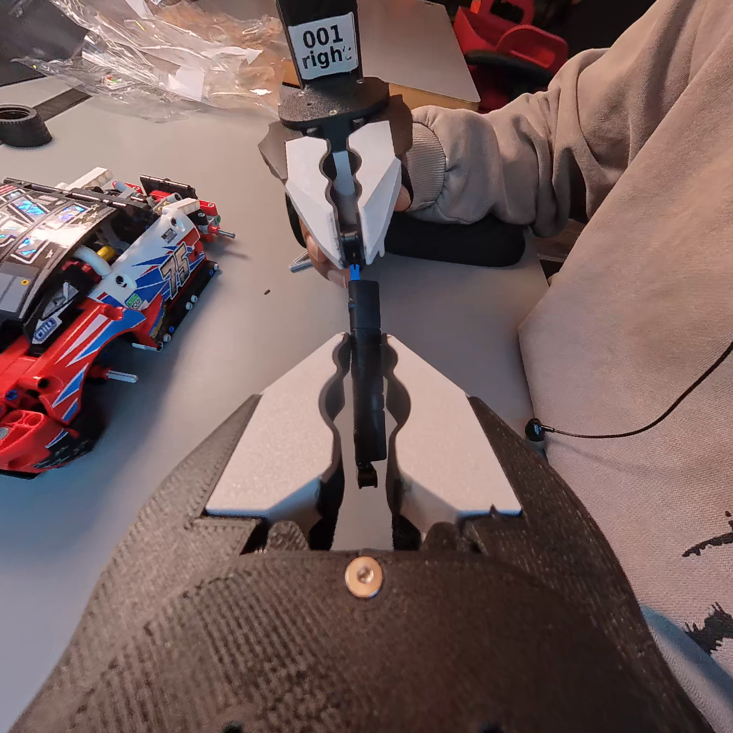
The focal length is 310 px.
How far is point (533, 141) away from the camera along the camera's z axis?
0.968ft

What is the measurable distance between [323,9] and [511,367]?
26.1cm

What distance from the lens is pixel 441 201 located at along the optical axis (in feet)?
1.009

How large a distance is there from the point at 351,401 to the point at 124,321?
14.3cm

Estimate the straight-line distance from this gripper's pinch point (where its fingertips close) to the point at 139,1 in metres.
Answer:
0.649

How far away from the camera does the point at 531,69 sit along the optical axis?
735 mm

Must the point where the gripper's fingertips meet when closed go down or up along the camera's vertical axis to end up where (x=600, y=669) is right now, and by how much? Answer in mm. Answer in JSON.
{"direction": "down", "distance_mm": 55}

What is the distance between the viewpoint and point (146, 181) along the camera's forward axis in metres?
0.264

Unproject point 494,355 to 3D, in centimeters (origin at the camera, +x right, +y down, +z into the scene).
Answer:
(10.7, -0.9, 25.7)

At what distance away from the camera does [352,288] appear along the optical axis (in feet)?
0.495

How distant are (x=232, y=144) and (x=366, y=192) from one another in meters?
0.350

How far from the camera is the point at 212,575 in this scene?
50 millimetres

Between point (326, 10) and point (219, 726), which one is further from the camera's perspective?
point (326, 10)

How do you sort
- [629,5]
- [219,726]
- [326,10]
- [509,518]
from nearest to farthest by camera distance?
[219,726] → [509,518] → [326,10] → [629,5]

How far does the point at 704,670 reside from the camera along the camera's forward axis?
5.39 inches

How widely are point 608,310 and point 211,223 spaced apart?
0.316 m

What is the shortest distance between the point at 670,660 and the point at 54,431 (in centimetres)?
31.0

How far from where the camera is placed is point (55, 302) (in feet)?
0.502

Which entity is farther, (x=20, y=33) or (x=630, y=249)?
(x=20, y=33)

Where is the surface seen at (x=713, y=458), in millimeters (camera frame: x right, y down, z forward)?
(165, 44, 146)

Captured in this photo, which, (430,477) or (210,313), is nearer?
(430,477)

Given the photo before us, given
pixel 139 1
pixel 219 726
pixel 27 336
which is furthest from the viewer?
pixel 139 1

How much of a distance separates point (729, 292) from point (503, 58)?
0.908m

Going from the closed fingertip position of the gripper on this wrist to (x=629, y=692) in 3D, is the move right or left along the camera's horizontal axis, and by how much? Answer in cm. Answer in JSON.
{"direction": "right", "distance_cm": 3.4}

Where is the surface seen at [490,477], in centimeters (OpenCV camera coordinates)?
(2.9, 2.6, 7.1)

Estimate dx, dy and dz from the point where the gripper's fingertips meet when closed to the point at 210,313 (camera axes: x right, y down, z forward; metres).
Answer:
(-0.120, -0.027, 0.084)

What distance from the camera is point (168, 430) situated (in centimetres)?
18.3
